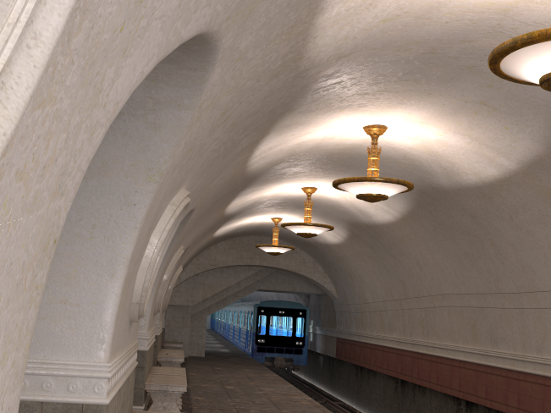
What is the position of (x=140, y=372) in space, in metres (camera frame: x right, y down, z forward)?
(-1.92, 2.36, 10.53)

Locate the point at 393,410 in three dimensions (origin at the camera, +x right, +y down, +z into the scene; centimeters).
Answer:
(283, 488, 1788)

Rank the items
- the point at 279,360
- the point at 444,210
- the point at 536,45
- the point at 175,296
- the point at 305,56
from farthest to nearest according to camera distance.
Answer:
the point at 279,360 → the point at 175,296 → the point at 444,210 → the point at 305,56 → the point at 536,45

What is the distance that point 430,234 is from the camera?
13485 mm

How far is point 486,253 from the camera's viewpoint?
38.8 feet

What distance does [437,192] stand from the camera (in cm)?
1164

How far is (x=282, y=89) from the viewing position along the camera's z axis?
634 centimetres

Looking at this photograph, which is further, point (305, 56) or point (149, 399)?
point (149, 399)

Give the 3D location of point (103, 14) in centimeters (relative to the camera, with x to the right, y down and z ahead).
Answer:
(-39, -44, 172)

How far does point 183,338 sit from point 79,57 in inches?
925

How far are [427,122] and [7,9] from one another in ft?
27.4

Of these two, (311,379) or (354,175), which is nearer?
(354,175)

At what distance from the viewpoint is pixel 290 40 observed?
16.2 ft

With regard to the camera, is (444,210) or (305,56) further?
(444,210)

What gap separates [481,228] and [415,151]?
1.97m

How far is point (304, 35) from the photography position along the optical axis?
5.04 metres

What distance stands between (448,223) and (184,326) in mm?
14008

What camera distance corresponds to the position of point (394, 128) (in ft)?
31.2

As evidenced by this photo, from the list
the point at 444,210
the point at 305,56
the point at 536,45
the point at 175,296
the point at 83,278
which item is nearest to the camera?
the point at 536,45

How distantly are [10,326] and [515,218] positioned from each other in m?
9.35

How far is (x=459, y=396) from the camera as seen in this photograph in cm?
1366

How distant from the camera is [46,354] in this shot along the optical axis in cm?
468

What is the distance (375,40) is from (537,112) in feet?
8.06
